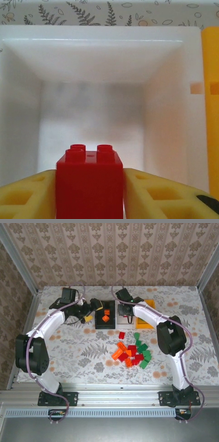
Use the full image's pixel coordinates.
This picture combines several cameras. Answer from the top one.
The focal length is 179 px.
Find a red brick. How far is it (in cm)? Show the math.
Location: (89, 180)
Endpoints: (55, 181), (124, 181)
Size in pixels = 124 − 55 = 69 px
Physical size ≈ 3.2 cm
Distance from the camera = focal length × physical size / size in pixels = 179 × 3.2 / 69 = 8.3 cm
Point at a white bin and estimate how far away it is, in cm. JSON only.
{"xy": [13, 100], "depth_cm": 11.8}
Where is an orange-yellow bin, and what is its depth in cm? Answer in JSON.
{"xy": [216, 114], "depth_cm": 8.9}
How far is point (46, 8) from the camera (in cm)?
18.8
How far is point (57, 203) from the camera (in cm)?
8.3
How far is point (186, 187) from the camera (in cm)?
6.9
